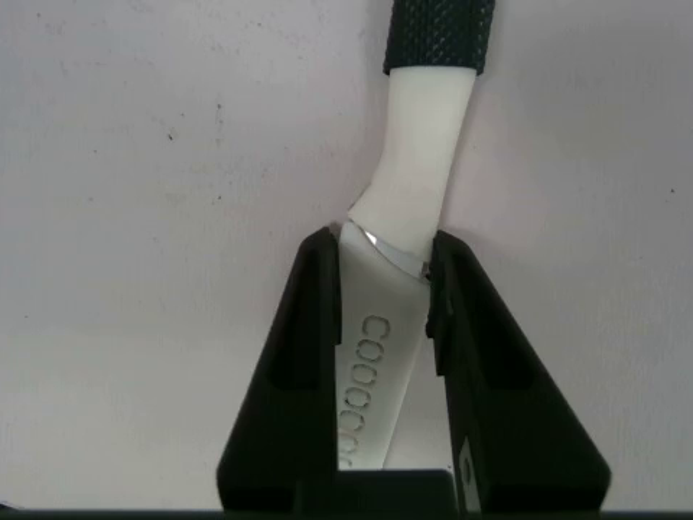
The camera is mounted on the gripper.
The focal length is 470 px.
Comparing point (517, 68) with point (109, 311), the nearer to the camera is point (517, 68).
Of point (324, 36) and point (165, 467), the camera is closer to point (324, 36).
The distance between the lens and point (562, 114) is 108 mm.
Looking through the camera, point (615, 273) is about 119 mm away.
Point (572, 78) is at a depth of 106 mm.
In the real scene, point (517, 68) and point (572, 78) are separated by 13 mm, point to point.
